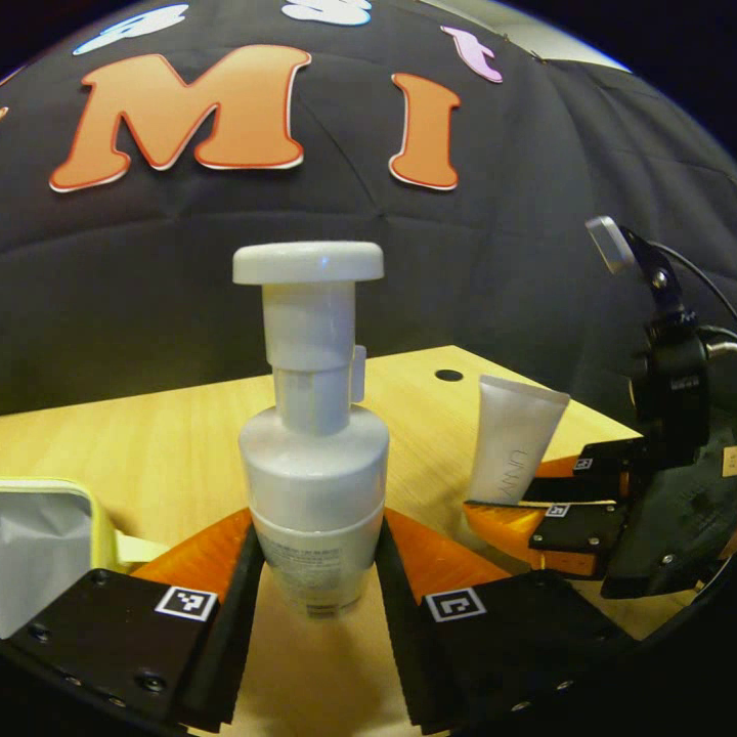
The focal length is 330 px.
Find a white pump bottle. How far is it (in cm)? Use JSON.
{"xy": [310, 450], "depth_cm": 8.9}
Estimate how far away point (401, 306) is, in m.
0.641
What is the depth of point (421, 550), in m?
0.098
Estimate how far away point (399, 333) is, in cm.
67.4
